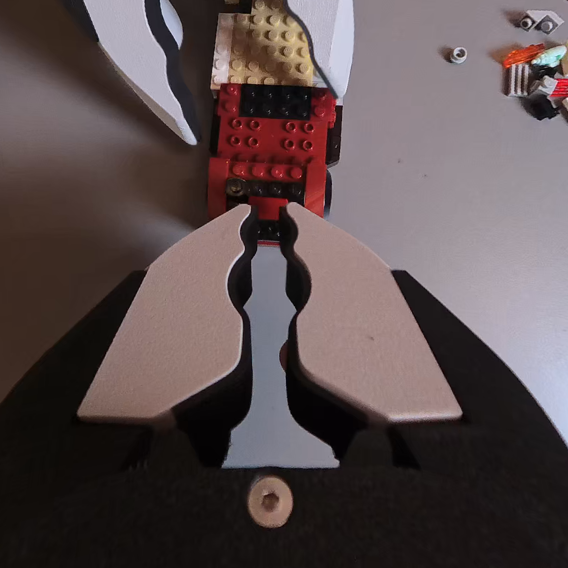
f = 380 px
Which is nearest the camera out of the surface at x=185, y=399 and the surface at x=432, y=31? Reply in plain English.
Of the surface at x=185, y=399 and the surface at x=432, y=31, the shallower in depth is the surface at x=185, y=399.

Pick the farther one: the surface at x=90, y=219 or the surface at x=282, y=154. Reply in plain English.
Ranking the surface at x=90, y=219 and the surface at x=282, y=154 by depth, the farther comes out as the surface at x=90, y=219.

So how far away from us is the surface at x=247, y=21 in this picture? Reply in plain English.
The camera is separated from the surface at x=247, y=21 by 0.168 metres.

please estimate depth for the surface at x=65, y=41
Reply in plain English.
From where the picture was taken, the surface at x=65, y=41 is about 0.190 metres away.

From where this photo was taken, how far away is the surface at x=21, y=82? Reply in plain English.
The surface at x=21, y=82 has a depth from the camera of 0.191 metres.

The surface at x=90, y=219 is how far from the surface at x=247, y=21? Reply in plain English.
The segment joining the surface at x=247, y=21 and the surface at x=90, y=219 has a length of 0.126 metres.

